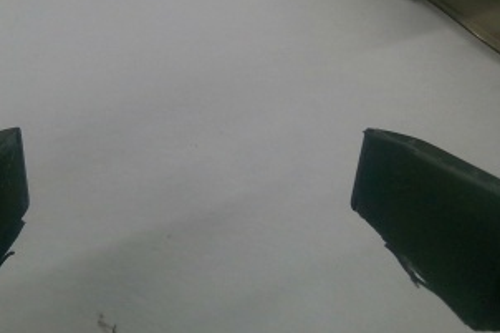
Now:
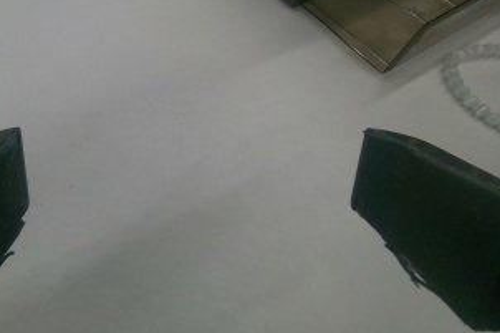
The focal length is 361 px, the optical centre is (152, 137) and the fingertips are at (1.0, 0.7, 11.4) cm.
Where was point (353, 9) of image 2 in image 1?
[484, 0]
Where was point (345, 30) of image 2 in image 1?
[471, 21]
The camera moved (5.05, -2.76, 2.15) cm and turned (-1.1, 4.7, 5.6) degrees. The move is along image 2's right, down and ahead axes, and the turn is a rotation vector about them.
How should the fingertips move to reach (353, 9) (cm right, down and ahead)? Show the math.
Match in image 1: (484, 0)
Lens distortion: small
Without the rotation = (484, 0) rotated by (1.1, -4.7, -5.6) degrees = (421, -27)
Shift in x = 421 - 353 = 68 px
Pixels from centre = 421 - 152 = 269 px
Depth = (focal length · move right - pixels from centre · move ahead) / shift = (361 · 5.05 - 269 · 2.15) / 68 = (1823.05 - 578.35) / 68 = 1244.7 / 68 = 18.3 cm
Right of the camera ≈ 10.3 cm
Down from the camera ≈ -6.6 cm
From the fingertips = (right, down, depth) - fingertips = (10.3, -6.6, 18.3) - (1.0, 0.7, 11.4) = (9.3, -7.3, 6.9) cm
Between the fingers? no
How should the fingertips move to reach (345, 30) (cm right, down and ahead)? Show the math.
Match in image 1: (471, 21)
Lens distortion: small
Without the rotation = (471, 21) rotated by (1.1, -4.7, -5.6) degrees = (412, -7)
Shift in x = 412 - 345 = 67 px
Pixels from centre = 412 - 152 = 260 px
Depth = (focal length · move right - pixels from centre · move ahead) / shift = (361 · 5.05 - 260 · 2.15) / 67 = (1823.05 - 559) / 67 = 1264.05 / 67 = 18.9 cm
Right of the camera = (x - centre x) · depth / focal length = (345 - 152) · 18.9 / 361 = 10.1 cm
Down from the camera = (y - centre y) · depth / focal length = (30 - 137) · 18.9 / 361 = -5.6 cm
From the fingertips = (right, down, depth) - fingertips = (10.1, -5.6, 18.9) - (1.0, 0.7, 11.4) = (9.1, -6.3, 7.5) cm
Between the fingers? no
